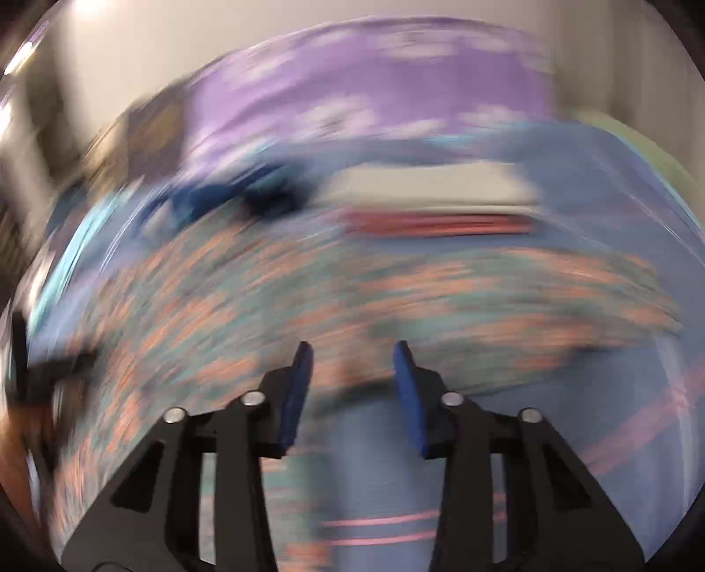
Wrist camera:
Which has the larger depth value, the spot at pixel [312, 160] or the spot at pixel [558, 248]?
The spot at pixel [312, 160].

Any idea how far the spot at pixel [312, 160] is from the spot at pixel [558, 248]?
48.3 cm.

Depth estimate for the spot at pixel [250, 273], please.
26.8 cm.

